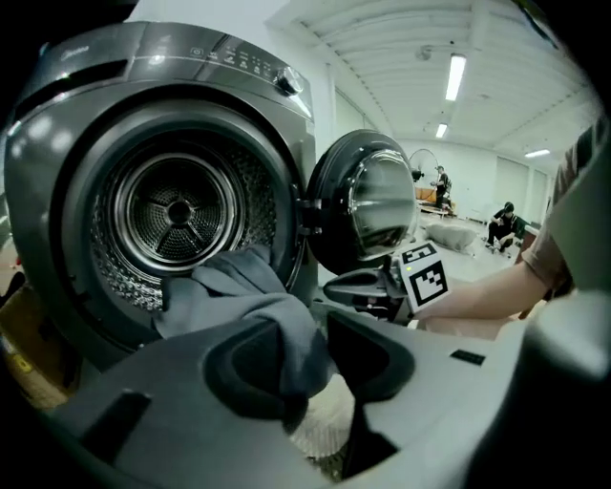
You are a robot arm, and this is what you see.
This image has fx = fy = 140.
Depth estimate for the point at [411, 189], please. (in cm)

41.6 centimetres

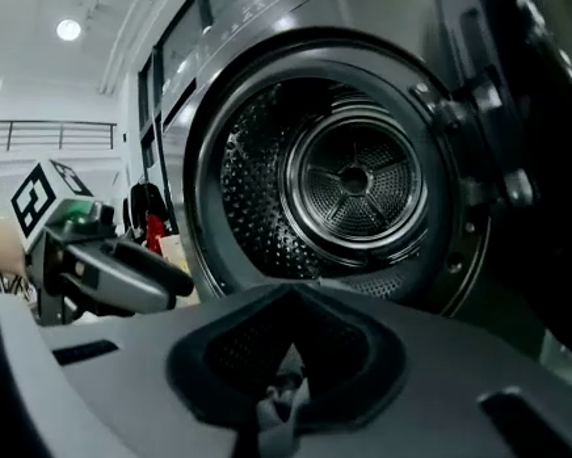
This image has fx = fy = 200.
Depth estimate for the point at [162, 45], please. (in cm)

266.2 centimetres

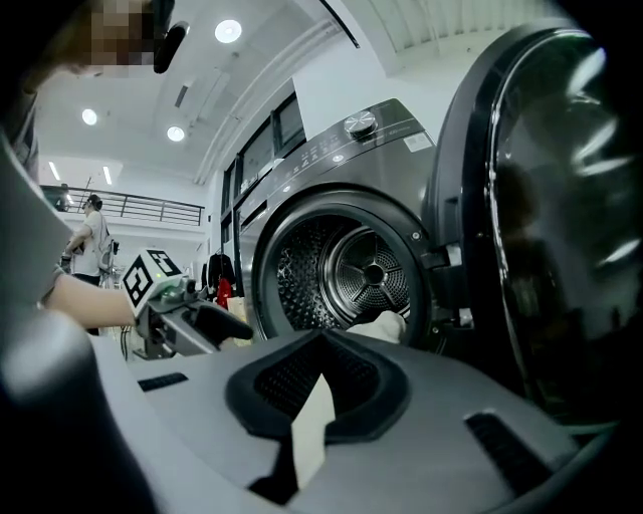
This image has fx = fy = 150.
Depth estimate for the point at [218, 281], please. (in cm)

277.6 centimetres

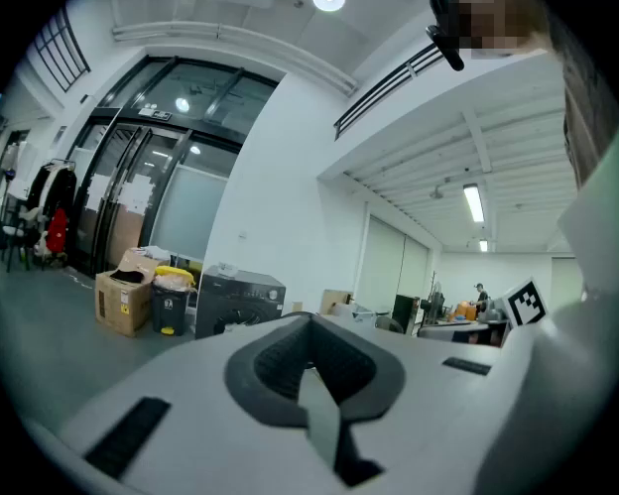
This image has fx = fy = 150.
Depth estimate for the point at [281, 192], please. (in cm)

196.6 centimetres

